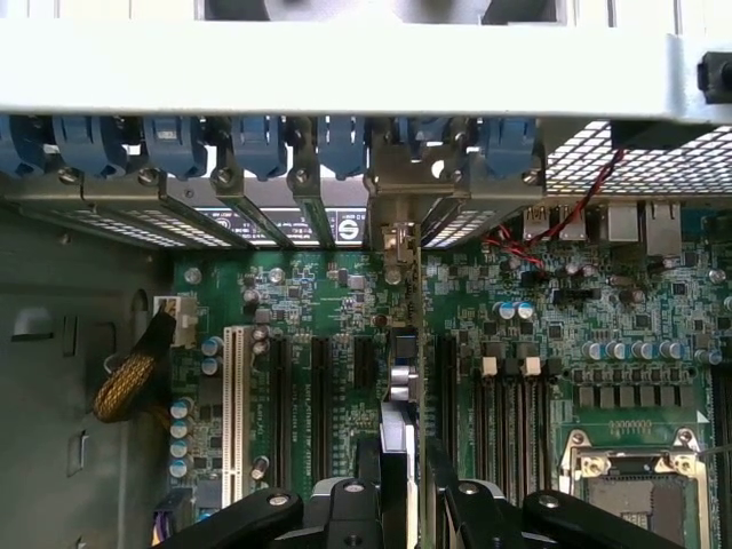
Input: Determine whether point (479, 156) or point (590, 339) is closer to the camera.
Output: Point (479, 156).
Input: Give me the depth of the silver processor socket seen at (641, 486). A rough figure will do. Write numbers in words.
Output: Twenty-two centimetres.
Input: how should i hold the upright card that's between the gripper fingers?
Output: by its edges, pulling straight without bending it
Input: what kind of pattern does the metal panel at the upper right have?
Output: it's covered in a grid of small holes, like a mesh.
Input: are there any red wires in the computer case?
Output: yes, near the top right
Input: In terms of depth, which comes first from the camera: point (478, 313) or point (40, 284)?
Output: Point (40, 284).
